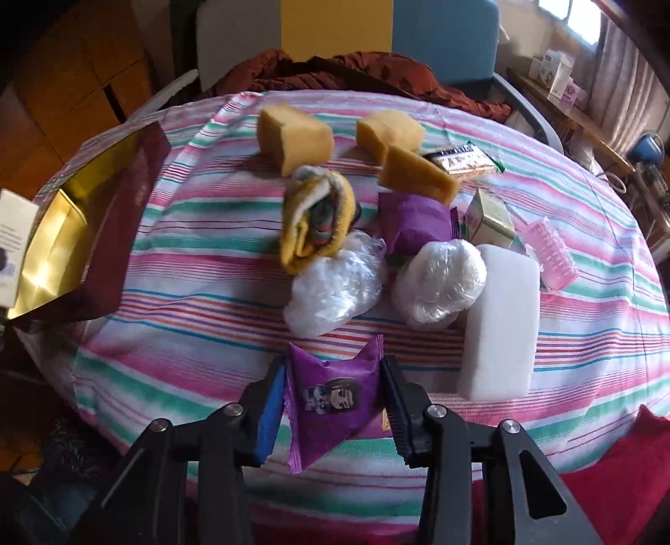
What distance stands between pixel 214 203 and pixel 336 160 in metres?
0.134

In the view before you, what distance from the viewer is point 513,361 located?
0.130m

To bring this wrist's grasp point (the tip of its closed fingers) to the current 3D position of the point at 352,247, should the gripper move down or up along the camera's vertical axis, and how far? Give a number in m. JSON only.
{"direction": "up", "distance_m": 0.065}

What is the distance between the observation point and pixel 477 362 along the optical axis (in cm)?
13.1

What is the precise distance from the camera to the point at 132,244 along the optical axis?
21.0 centimetres

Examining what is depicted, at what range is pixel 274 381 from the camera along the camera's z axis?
9.4cm

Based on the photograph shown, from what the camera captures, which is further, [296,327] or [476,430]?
[296,327]

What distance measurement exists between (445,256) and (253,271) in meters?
0.136

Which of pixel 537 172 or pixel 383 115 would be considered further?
pixel 537 172

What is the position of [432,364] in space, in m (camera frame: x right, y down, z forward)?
(0.066, 0.048, 0.159)

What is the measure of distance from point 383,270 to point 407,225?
33mm

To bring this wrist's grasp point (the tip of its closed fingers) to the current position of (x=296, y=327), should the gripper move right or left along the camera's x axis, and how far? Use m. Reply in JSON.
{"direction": "left", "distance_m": 0.022}

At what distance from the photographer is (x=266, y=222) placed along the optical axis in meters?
0.212

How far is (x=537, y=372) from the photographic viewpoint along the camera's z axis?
0.496ft

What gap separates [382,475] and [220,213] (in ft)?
0.821

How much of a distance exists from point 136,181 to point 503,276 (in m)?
0.359

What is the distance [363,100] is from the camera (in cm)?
32.0

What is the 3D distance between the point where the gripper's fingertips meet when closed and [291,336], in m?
0.049

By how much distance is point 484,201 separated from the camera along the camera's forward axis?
6.82 inches

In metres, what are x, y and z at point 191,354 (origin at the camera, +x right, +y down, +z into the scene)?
(-0.101, 0.044, 0.161)

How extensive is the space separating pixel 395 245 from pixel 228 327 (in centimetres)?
12.6

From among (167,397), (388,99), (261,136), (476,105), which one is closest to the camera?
(167,397)

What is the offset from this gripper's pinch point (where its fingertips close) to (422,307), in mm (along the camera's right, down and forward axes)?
(49, -28, 11)

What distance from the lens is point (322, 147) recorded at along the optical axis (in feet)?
0.735

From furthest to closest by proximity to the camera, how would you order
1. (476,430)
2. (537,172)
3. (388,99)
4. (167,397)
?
(388,99) > (537,172) > (167,397) > (476,430)

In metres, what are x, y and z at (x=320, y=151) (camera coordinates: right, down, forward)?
(-0.013, -0.140, 0.226)

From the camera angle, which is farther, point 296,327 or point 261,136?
point 261,136
